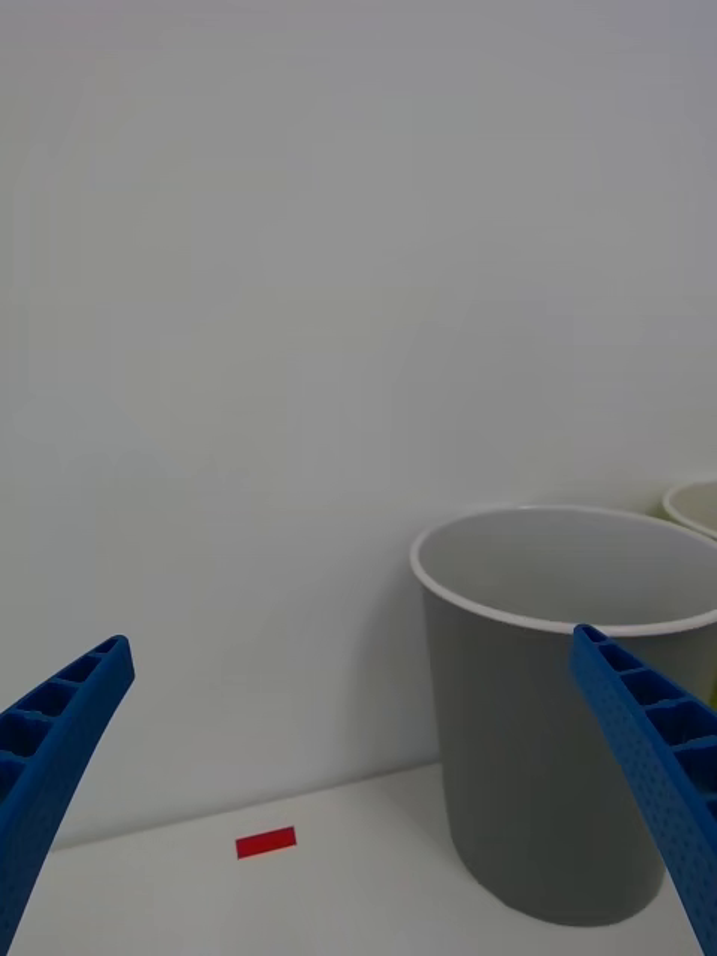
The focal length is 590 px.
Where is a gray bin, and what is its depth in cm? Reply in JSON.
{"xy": [554, 702], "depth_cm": 32.0}
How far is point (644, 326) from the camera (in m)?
0.482
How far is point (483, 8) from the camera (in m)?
0.397
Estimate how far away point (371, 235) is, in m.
0.409
